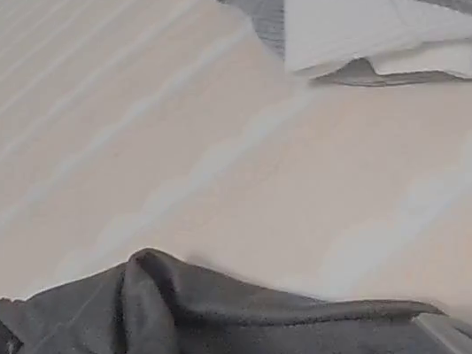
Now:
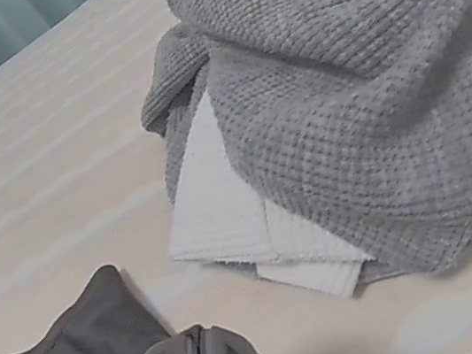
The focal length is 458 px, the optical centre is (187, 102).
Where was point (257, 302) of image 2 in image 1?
[375, 104]
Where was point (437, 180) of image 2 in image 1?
out of view
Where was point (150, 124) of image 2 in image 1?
out of view
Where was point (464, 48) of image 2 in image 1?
out of view
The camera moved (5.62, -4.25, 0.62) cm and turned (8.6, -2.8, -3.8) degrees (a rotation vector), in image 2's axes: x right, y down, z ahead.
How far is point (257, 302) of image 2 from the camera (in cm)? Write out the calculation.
Same point in image 1: (375, 104)
Lens distortion: too large to triangulate
Depth ~ 15.7 cm
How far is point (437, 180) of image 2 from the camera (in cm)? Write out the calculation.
Same point in image 1: out of view, so can't triangulate
Depth ~ 10.2 cm
